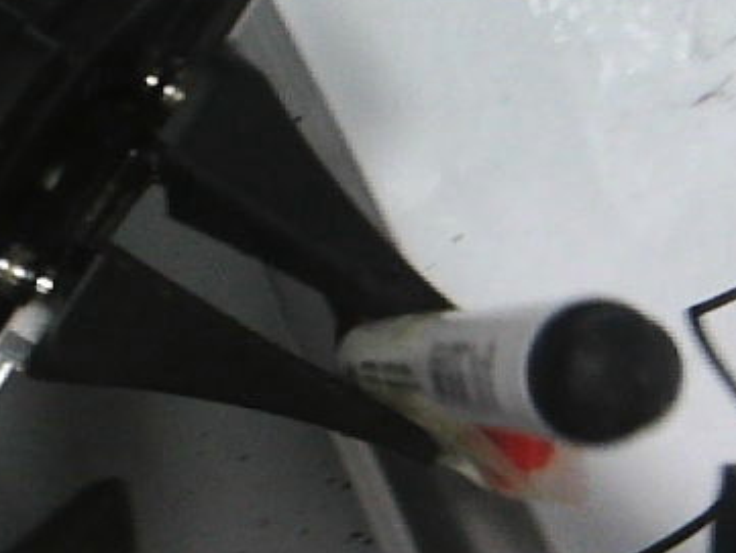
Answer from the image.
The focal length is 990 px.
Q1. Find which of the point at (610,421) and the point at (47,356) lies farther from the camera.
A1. Farther: the point at (47,356)

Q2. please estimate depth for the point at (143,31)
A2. The point at (143,31) sits about 16 centimetres away.

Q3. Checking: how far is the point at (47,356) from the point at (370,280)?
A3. Around 5 centimetres.

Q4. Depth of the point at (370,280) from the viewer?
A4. Approximately 17 centimetres.

